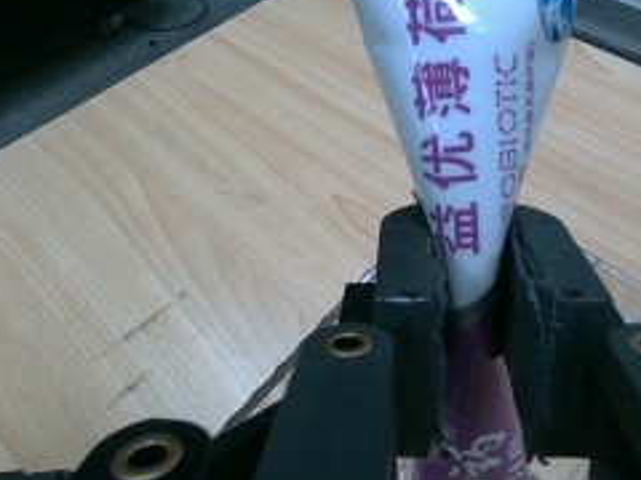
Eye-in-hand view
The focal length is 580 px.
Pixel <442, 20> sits 6.6 cm from the camera.
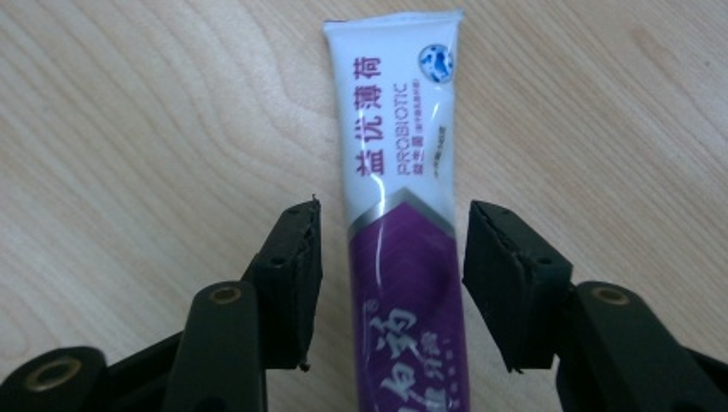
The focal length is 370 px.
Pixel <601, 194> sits 13.4 cm from the camera.
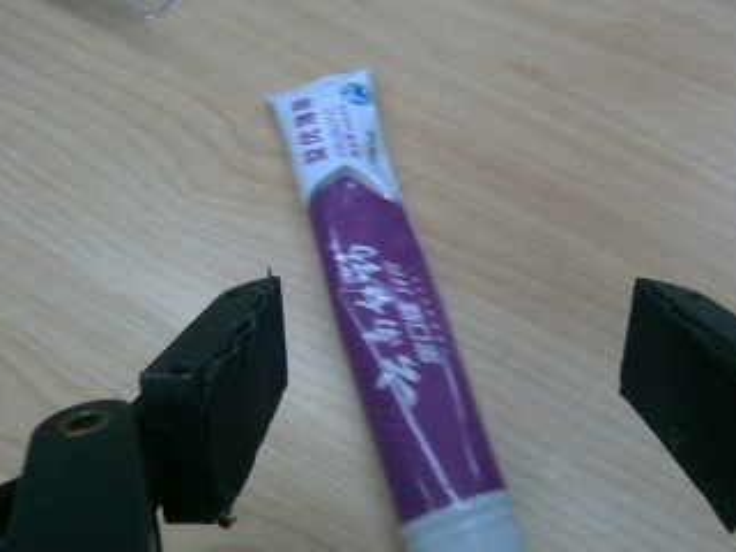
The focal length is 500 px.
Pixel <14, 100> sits 22.8 cm from the camera.
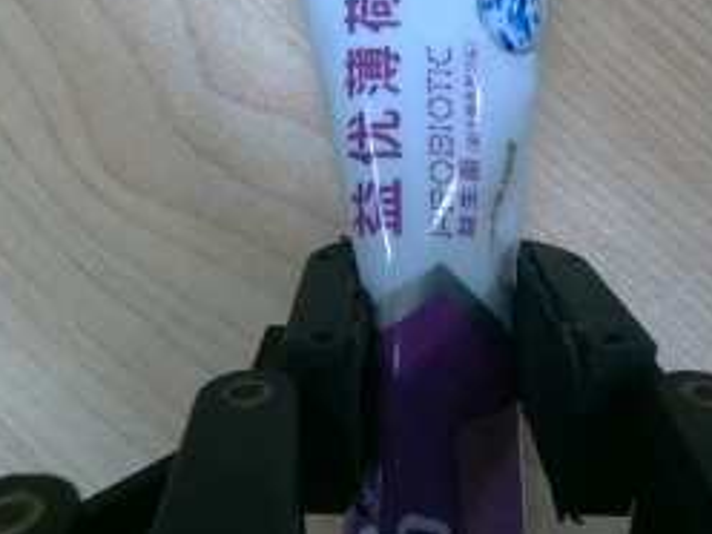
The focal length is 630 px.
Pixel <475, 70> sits 8.0 cm from the camera.
